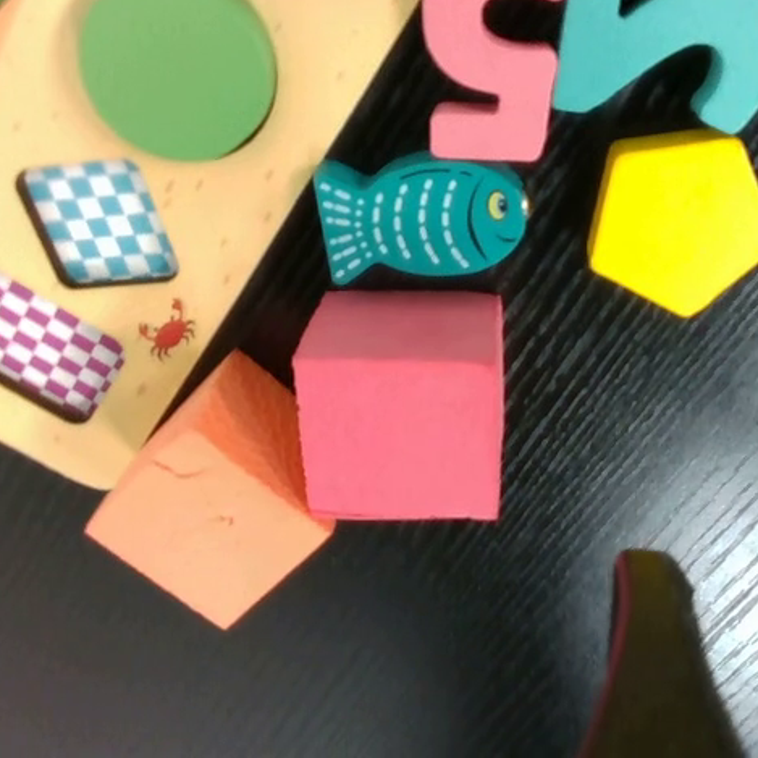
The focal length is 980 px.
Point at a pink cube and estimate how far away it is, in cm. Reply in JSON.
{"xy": [401, 403], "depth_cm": 17.8}
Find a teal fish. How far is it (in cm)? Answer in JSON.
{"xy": [424, 220], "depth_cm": 18.7}
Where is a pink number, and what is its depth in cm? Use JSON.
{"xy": [488, 65], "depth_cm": 17.5}
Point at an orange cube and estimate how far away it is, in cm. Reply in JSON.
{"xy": [207, 500], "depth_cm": 18.9}
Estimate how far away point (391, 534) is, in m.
0.232
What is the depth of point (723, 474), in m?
0.221
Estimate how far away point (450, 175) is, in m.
0.183
